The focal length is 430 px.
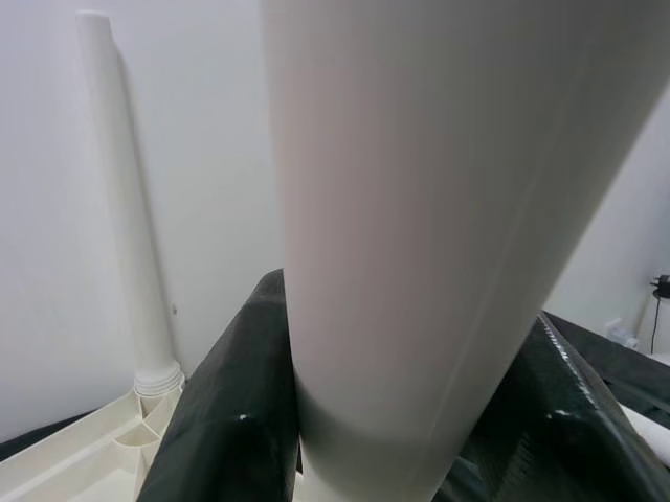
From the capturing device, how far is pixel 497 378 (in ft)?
0.201

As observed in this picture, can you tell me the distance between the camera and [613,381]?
0.530 metres

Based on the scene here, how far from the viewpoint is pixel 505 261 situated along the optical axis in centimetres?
5.9

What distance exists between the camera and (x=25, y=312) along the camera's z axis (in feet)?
1.276

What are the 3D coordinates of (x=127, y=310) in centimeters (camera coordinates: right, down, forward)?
(-21.7, 5.9, 43.0)

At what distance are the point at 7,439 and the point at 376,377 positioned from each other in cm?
51.5

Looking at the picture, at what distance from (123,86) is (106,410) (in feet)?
1.014

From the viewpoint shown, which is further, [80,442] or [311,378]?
[80,442]

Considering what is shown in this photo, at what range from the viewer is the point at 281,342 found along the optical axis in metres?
0.062

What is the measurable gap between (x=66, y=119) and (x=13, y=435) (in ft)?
1.028

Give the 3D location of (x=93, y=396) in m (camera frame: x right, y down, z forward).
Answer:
(-0.262, 0.154, 0.446)

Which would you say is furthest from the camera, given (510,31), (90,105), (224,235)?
(224,235)

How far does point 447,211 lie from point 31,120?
1.324 feet

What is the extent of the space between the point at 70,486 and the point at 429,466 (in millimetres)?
426

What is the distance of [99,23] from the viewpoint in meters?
0.343

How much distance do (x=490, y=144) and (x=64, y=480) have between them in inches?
18.16

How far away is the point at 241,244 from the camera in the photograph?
493mm

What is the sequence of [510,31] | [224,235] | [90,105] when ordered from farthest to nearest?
[224,235], [90,105], [510,31]

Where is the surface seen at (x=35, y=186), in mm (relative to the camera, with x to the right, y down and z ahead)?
(-260, -56, 358)

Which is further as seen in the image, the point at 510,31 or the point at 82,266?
the point at 82,266

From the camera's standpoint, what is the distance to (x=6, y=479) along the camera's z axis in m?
0.348

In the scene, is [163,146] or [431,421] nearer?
[431,421]

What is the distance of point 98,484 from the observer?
1.241 feet
